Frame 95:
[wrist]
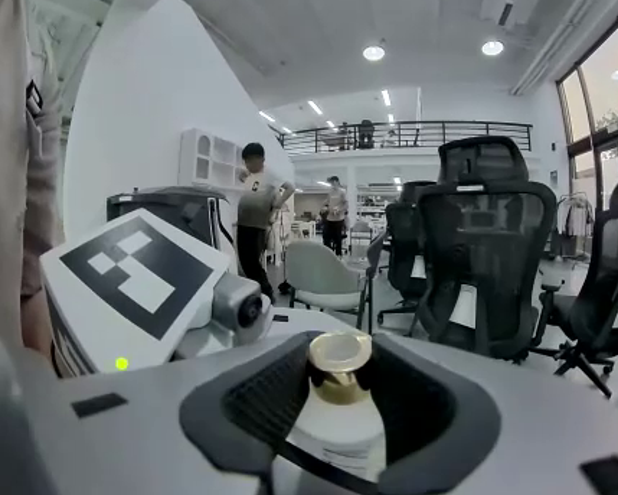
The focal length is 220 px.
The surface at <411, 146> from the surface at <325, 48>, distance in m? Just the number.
3.25

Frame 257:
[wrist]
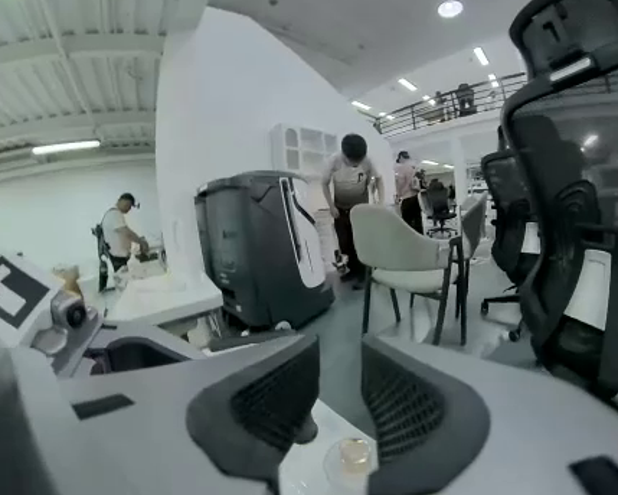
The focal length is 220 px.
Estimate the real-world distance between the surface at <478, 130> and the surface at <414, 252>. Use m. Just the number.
5.05

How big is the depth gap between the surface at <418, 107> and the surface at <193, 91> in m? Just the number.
3.28

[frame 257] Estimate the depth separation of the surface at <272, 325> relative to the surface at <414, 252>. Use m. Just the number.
0.56

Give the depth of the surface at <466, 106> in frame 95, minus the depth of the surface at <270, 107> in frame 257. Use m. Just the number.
1.46

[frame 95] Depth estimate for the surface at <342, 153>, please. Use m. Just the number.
5.46

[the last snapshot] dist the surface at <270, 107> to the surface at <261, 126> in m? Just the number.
0.31

